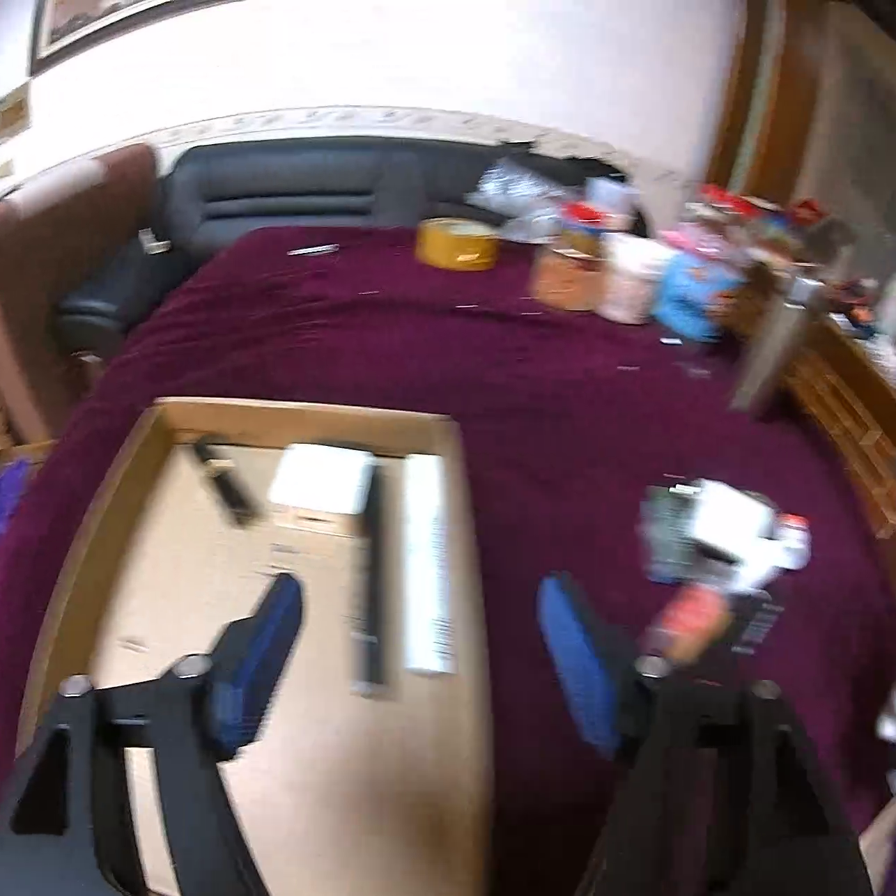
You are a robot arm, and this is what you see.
What width must the gripper clear to close on the white charger block?
5.5 cm.

Is it the sofa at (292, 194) or the white charger block that's farther from the camera?
The sofa.

Which one's nearer, the black bar or the yellow tape roll?
The black bar.

What's the distance from my viewpoint to the black lipstick tube at (222, 487)?
23.9 cm.

From this vantage point, how far off is the white tube at (428, 565)?
22.6 cm.

